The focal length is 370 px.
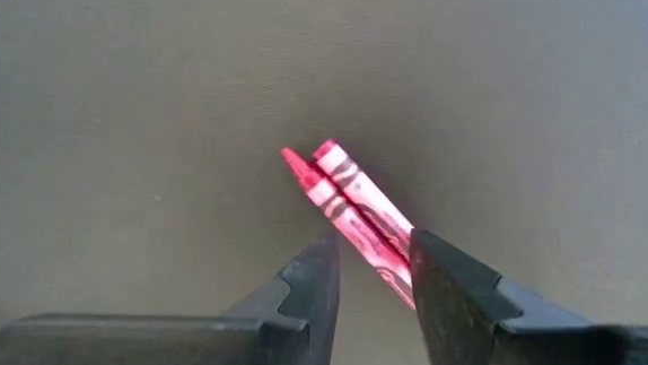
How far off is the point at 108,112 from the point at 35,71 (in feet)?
0.084

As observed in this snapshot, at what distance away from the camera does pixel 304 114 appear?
0.382ft

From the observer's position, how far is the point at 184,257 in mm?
127

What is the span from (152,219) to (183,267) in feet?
0.064

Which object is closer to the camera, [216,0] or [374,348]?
[216,0]

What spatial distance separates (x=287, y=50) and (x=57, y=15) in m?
0.072

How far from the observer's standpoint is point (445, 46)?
111 mm

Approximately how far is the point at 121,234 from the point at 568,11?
160mm

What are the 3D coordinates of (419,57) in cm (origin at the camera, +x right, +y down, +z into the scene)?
(2.9, -3.9, 11.2)

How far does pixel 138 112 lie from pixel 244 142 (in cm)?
3.5

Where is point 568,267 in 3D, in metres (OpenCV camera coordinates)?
(0.085, 0.029, 0.124)

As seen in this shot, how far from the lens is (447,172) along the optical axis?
0.390 ft

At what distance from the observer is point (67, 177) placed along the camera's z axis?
0.123 m

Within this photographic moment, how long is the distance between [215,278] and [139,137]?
0.054m

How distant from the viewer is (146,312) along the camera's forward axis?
0.132m

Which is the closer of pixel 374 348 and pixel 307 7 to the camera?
pixel 307 7

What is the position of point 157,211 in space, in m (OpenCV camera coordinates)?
(-0.056, 0.010, 0.124)

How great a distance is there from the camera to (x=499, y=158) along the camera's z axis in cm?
11.7

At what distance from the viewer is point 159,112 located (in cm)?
11.8

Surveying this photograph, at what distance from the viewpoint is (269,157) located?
120 mm

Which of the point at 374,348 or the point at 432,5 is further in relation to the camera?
the point at 374,348
